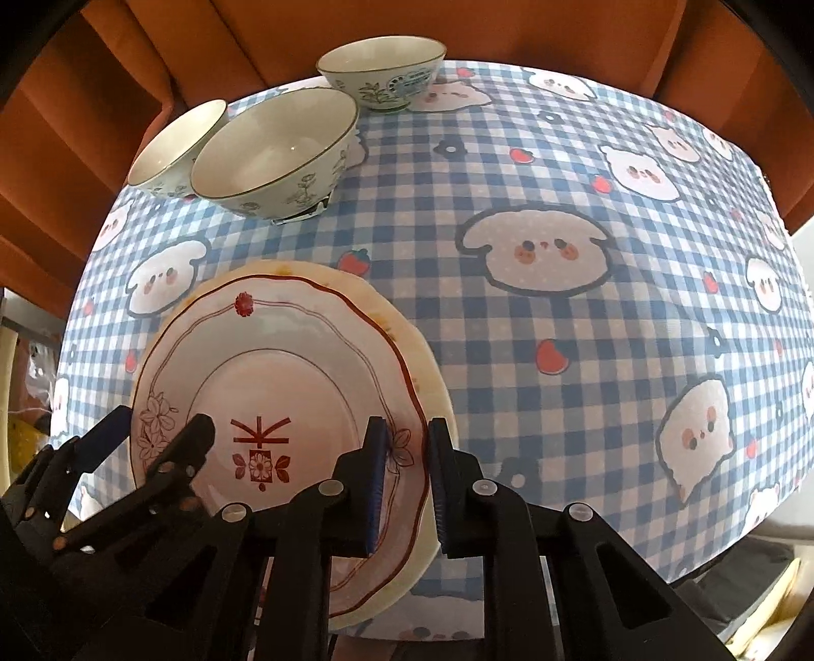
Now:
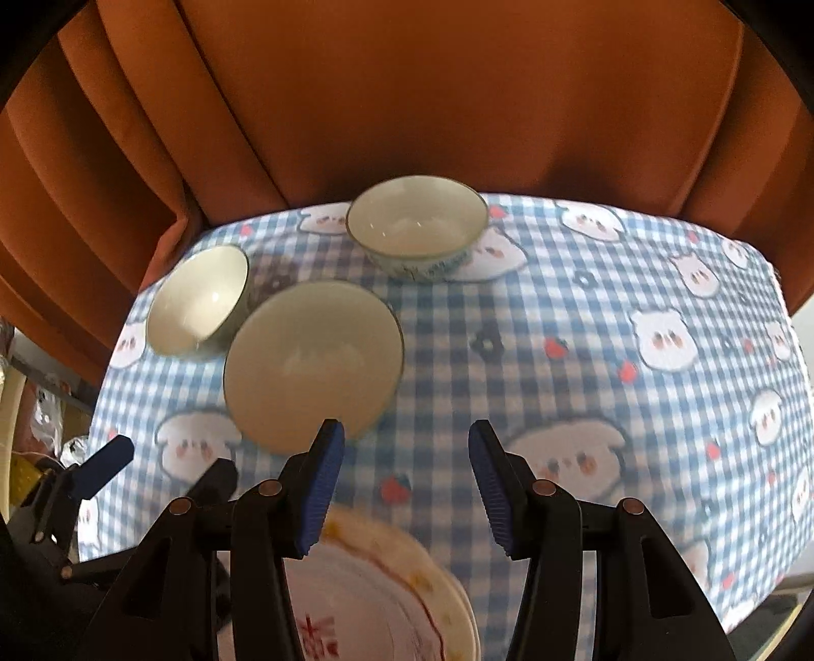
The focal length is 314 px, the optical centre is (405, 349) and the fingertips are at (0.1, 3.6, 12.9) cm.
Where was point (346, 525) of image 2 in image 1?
[298, 267]
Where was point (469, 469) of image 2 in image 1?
[434, 241]
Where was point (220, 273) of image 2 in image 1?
[199, 122]
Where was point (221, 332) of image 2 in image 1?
[194, 149]
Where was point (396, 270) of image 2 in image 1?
[360, 90]
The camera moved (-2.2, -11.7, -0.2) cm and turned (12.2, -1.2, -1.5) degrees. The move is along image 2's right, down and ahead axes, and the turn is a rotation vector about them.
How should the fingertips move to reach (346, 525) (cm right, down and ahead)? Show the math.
Match in image 1: (298, 267)
Lens distortion: too large to triangulate
Estimated depth: about 16.6 cm
Right of the camera: about -3.6 cm
Down from the camera: about 10.7 cm
From the fingertips = (right, down, depth) - fingertips = (-3.6, 10.7, 16.6) - (0.1, 3.6, 12.9) = (-3.7, 7.1, 3.7) cm
Between the fingers? no
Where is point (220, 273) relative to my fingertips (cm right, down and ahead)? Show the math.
Match in image 1: (199, 122)
Lens distortion: too large to triangulate
Estimated depth: about 26.9 cm
Right of the camera: about -18.6 cm
Down from the camera: about -7.6 cm
From the fingertips = (right, down, depth) - fingertips = (-18.6, -7.6, 26.9) - (0.1, 3.6, 12.9) = (-18.7, -11.2, 14.0) cm
Between the fingers? no
